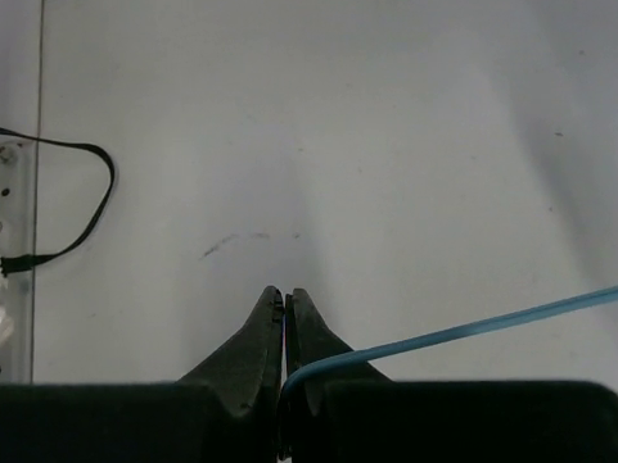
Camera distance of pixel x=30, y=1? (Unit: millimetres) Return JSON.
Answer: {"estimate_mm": 391}
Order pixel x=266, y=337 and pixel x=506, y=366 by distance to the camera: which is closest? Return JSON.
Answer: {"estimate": "pixel x=266, y=337"}
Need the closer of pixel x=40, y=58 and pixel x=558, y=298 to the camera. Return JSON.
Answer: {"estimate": "pixel x=558, y=298"}
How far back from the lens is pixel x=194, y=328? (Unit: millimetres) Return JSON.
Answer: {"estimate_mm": 289}
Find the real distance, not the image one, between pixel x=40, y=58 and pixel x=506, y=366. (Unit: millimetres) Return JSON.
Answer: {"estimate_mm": 386}
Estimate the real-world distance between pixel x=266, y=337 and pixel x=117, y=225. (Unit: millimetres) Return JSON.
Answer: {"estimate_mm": 247}
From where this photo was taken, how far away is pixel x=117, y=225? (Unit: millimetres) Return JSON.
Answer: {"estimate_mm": 317}
